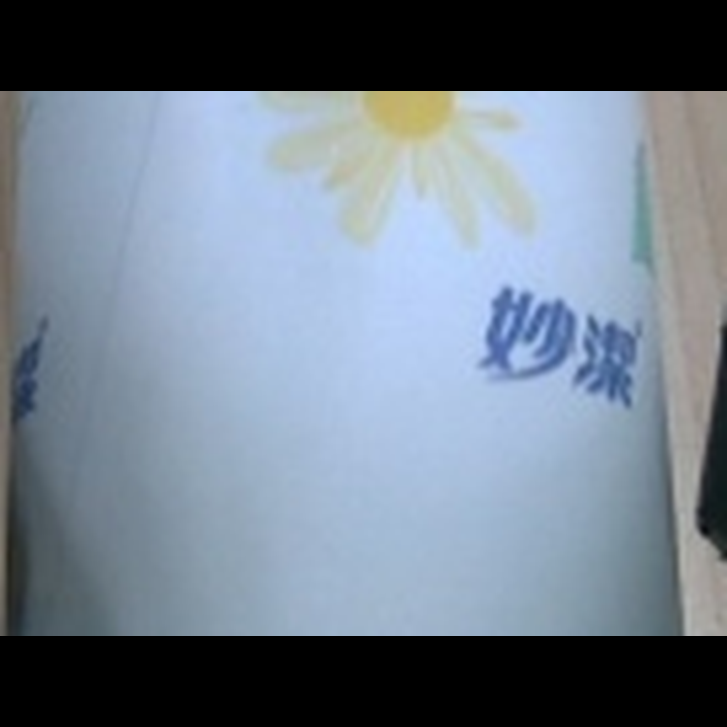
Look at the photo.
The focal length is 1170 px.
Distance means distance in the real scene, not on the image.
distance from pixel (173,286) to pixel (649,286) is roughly 3 cm
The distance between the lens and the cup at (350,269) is 9 cm.
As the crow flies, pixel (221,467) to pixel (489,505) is 2 cm.
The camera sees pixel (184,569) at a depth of 8 cm.
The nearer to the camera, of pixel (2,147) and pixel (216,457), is pixel (216,457).
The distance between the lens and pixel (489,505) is 9 cm.
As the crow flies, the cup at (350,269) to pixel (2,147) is 13 cm.
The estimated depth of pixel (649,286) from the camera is 8 cm.
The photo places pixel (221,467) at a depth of 8 cm.
